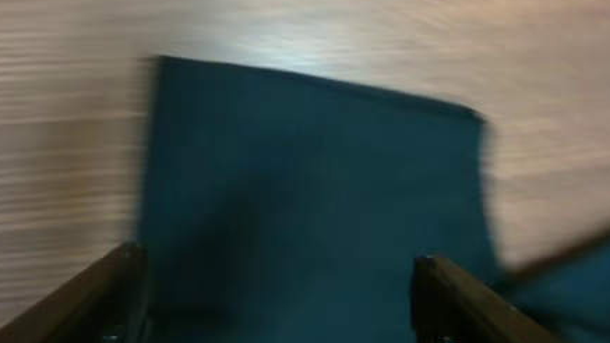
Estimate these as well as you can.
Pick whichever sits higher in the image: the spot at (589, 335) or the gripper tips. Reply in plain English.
The gripper tips are higher in the image.
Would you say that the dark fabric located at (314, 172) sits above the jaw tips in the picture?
Yes.
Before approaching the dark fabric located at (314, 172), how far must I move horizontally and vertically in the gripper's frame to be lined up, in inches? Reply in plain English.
Move 0.6 in to the right and 1.7 in down.
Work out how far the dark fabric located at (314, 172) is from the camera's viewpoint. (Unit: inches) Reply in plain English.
Depth: 7.9 in.
